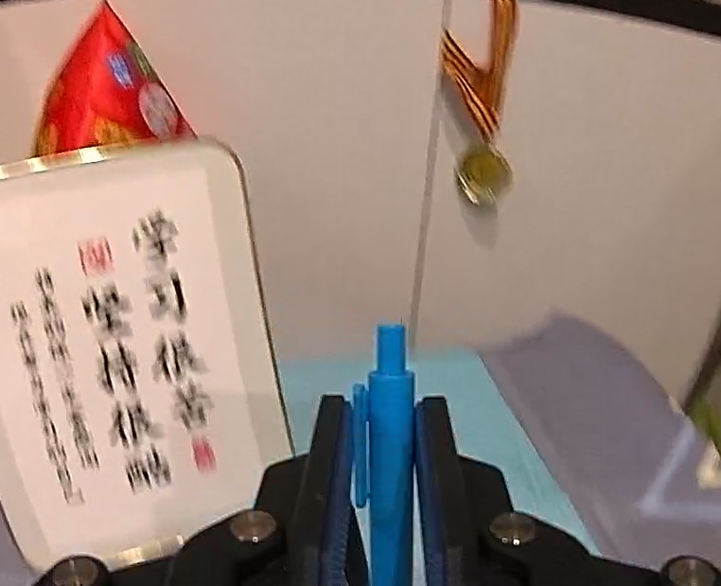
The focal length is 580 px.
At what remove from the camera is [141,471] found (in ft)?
1.049

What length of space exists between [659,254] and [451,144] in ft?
1.196

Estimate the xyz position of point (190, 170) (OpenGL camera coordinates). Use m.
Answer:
(-0.099, 0.070, -0.321)

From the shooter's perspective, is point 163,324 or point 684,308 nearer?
point 163,324

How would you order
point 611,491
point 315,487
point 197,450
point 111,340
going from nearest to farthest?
point 315,487 < point 111,340 < point 197,450 < point 611,491

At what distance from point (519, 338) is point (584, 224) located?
0.595 ft

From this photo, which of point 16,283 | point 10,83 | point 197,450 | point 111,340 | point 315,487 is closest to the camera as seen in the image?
point 315,487

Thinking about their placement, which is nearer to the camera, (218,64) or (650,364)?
(218,64)

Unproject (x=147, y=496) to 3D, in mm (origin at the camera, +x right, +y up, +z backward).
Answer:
(-130, -124, -321)

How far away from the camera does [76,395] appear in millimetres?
300

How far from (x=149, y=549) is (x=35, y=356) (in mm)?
138

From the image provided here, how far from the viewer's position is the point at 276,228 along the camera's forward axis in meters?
0.640

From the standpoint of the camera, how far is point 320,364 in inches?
19.91

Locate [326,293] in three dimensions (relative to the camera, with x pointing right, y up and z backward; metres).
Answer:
(-0.040, 0.000, -0.696)

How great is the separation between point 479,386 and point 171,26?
0.446 metres

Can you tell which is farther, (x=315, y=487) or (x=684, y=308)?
(x=684, y=308)

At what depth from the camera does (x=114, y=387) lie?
311mm

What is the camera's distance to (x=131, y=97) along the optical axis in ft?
1.496

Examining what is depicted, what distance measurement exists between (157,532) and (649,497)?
345 millimetres

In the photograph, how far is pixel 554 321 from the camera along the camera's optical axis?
610mm

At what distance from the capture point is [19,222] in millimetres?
280

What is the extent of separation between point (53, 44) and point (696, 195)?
0.820 meters

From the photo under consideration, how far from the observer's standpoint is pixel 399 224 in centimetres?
66.3
